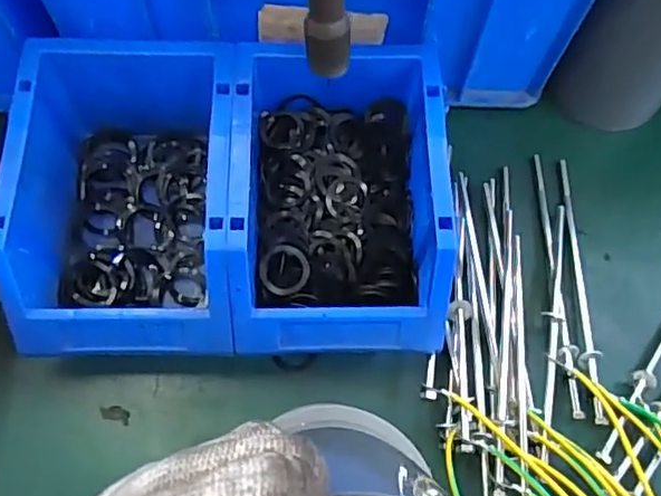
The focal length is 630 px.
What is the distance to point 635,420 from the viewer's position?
31.2cm

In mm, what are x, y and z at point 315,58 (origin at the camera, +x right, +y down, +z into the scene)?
(-4, -53, 184)

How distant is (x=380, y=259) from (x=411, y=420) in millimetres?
87

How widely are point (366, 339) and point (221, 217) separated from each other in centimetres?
9.3

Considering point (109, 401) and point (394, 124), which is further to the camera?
point (394, 124)

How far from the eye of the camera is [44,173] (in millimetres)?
330

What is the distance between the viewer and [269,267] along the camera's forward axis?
1.045 feet

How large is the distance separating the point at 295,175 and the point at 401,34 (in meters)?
0.097

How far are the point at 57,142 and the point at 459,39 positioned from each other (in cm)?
22.6

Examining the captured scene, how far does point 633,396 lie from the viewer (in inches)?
12.71

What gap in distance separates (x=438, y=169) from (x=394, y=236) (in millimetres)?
53

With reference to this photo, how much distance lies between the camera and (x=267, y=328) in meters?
0.307

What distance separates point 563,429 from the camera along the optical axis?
31.9 centimetres

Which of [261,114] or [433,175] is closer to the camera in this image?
[433,175]

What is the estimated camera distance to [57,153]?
0.349m

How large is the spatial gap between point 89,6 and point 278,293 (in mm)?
184

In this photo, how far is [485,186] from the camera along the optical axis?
0.381 metres

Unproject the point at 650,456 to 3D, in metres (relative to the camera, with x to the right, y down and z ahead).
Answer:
(0.162, 0.106, 0.309)

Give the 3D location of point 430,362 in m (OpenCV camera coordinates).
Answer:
(0.052, 0.059, 0.321)

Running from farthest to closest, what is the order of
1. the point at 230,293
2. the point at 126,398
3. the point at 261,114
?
the point at 261,114
the point at 126,398
the point at 230,293

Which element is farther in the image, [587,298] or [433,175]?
[587,298]

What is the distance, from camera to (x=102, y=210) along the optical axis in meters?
0.369

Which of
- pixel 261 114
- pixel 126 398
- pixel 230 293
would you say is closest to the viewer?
pixel 230 293
